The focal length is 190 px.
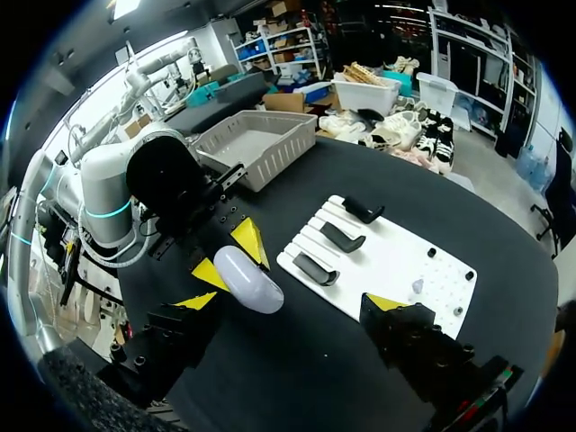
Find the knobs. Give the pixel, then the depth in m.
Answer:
(432, 253), 0.226 m

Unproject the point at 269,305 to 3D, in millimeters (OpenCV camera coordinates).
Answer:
(-14, 50, 112)

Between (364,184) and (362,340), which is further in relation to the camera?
(364,184)

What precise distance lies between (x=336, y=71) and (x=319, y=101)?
1.638 m

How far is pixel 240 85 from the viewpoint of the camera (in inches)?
39.86

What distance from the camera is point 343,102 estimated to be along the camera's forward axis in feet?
3.408

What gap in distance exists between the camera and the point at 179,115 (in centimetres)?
156.7

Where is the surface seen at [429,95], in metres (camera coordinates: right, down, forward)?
(0.910, -0.862, 0.777)

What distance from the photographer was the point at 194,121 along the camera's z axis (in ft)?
3.376

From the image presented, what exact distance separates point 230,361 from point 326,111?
207.5 cm

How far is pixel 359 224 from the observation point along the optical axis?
291 mm

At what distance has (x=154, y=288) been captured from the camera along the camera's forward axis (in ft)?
1.055

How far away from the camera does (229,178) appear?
0.592ft

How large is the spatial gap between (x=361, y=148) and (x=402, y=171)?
12.3cm

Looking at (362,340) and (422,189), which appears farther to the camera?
(422,189)

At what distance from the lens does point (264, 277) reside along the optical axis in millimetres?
111

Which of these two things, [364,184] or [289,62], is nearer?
[364,184]

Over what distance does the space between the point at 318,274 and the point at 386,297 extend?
100mm
